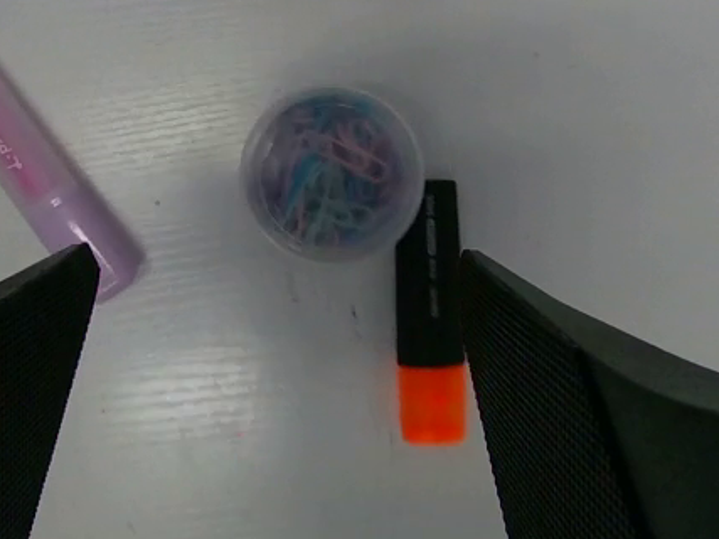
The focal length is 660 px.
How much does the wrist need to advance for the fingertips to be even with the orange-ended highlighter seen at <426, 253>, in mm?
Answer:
60 mm.
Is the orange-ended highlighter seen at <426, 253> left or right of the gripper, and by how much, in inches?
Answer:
Right: 2.1 in.
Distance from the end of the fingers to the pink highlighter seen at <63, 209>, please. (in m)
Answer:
0.129 m.
